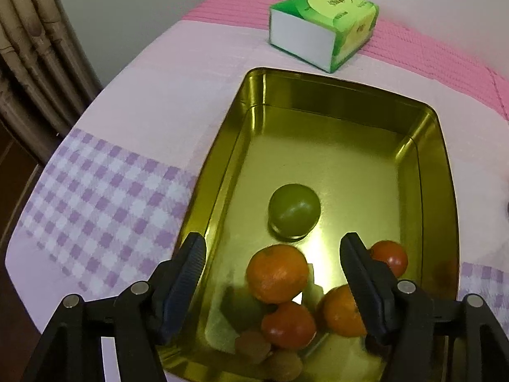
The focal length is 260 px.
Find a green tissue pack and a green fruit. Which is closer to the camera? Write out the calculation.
Green tissue pack: pixel (324, 26), depth ≈ 24.2 cm
Green fruit: pixel (293, 215), depth ≈ 16.6 cm
Comparison: 16.6 < 24.2
Answer: green fruit
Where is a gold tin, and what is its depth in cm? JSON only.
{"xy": [435, 154], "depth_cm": 18.7}
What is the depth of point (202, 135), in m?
0.233
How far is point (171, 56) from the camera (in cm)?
30.4
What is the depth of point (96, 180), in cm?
20.7
